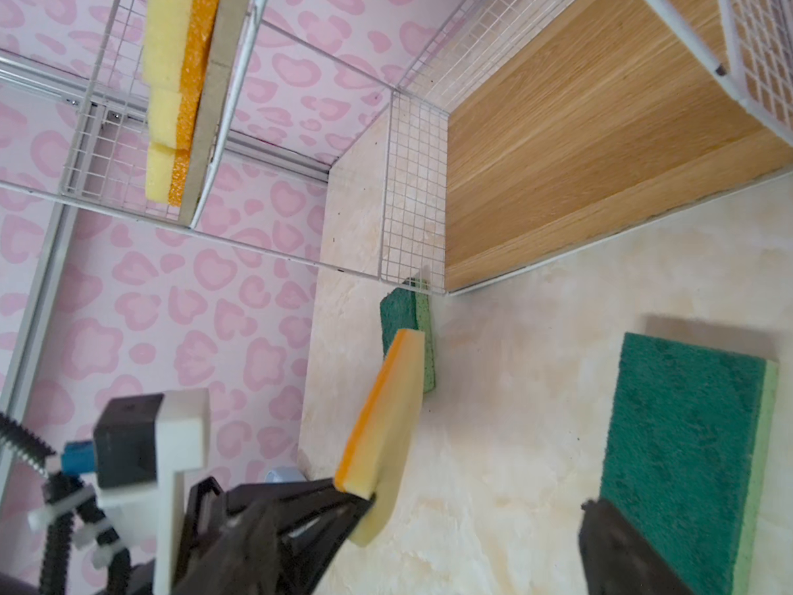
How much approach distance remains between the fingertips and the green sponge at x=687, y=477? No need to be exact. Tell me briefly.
0.09m.
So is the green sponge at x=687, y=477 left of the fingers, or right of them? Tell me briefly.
That's right.
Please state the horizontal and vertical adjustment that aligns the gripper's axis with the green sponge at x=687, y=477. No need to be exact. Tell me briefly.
The gripper should go 0.13m right and 0.09m down.
